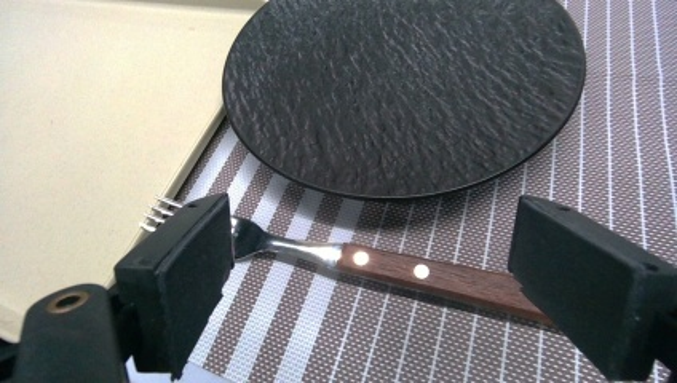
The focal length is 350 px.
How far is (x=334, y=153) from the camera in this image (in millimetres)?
184

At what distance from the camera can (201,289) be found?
3.07 inches

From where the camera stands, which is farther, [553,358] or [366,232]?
[366,232]

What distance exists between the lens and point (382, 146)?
0.606 feet

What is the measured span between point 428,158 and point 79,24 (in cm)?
34.6

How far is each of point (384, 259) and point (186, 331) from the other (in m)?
0.102

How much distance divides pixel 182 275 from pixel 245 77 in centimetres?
17.7

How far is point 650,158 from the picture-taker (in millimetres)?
179

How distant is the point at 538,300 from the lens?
0.283 feet

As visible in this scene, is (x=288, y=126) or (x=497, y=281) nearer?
(x=497, y=281)

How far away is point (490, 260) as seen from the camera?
6.54 inches

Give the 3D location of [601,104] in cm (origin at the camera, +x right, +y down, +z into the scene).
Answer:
(15.3, -5.0, 20.0)

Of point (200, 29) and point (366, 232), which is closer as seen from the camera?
point (366, 232)

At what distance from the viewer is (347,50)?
23.0 cm

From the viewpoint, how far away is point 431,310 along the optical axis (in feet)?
0.517

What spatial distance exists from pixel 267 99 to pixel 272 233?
82mm

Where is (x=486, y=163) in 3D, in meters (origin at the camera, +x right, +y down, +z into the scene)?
(0.071, -0.013, 0.166)

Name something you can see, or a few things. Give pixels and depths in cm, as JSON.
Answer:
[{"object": "fork", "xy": [384, 265], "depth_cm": 15.7}, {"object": "striped placemat", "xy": [623, 160], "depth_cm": 18.1}, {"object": "beige tray", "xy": [88, 120], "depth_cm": 25.1}, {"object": "round dark plate", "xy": [399, 88], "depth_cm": 20.8}]
